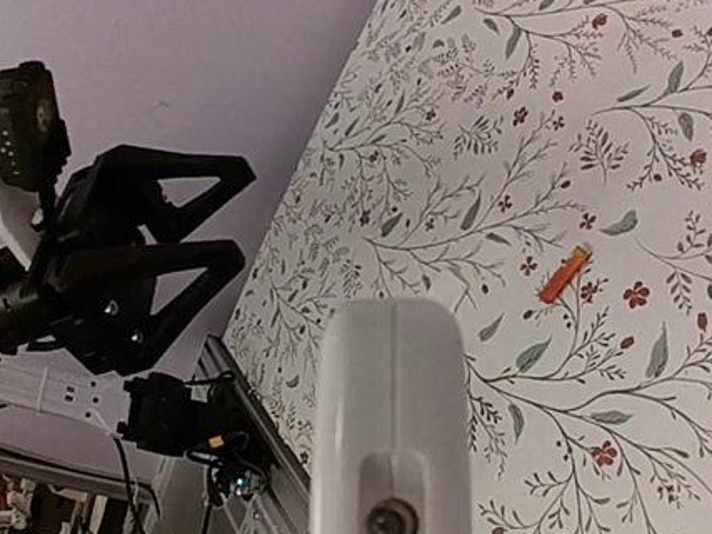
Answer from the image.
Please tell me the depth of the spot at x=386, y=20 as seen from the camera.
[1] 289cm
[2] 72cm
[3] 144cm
2

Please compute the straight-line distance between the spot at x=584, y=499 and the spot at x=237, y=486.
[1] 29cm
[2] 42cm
2

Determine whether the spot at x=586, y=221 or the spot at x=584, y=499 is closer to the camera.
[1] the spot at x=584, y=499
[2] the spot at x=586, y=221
1

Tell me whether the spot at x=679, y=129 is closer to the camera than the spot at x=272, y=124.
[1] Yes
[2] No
1

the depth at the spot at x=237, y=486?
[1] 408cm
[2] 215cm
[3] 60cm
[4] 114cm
3

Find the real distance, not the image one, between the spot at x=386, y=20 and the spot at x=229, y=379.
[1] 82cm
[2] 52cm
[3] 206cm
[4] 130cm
2

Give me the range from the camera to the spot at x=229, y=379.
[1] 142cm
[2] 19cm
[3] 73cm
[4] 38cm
3

